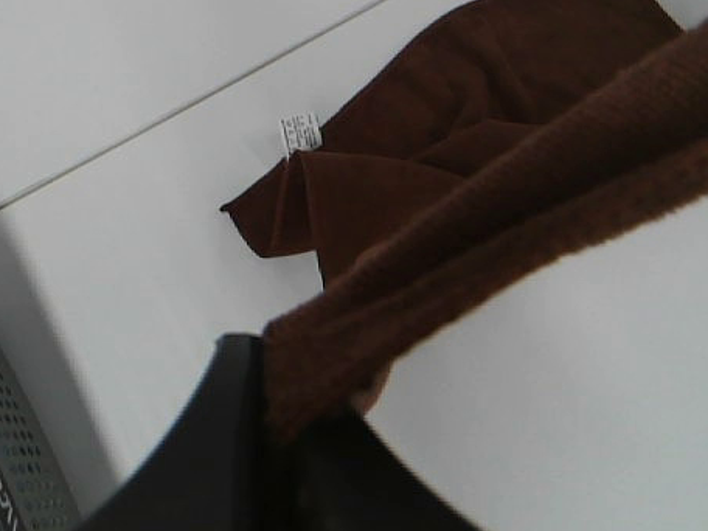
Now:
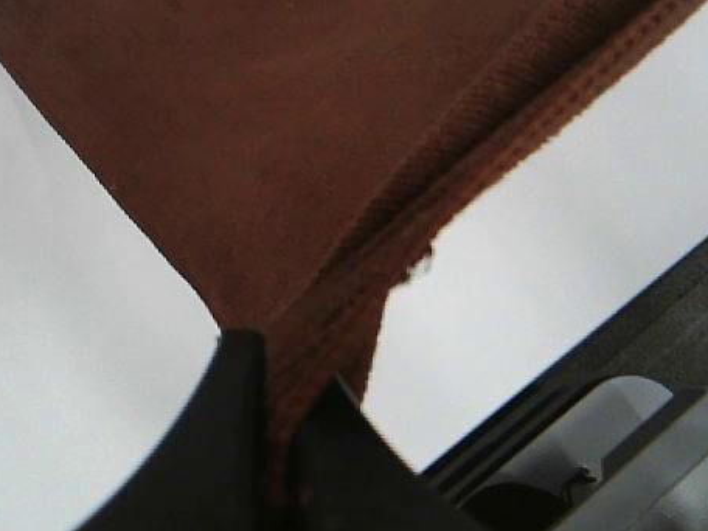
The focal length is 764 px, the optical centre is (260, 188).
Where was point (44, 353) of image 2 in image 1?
out of view
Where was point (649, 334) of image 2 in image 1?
out of view
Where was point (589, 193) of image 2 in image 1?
out of view
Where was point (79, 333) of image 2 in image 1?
out of view
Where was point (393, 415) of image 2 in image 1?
out of view
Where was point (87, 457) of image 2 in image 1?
out of view
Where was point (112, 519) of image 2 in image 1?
on the gripper
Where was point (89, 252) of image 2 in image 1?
out of view
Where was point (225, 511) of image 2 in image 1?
on the gripper
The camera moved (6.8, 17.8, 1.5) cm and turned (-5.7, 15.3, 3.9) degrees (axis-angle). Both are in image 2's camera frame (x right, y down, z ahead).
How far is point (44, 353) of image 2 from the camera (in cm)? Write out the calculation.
In image 1: out of view, so can't triangulate
Depth ~ 41.9 cm
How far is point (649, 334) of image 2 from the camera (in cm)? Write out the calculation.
In image 1: out of view, so can't triangulate
Depth ~ 125.8 cm
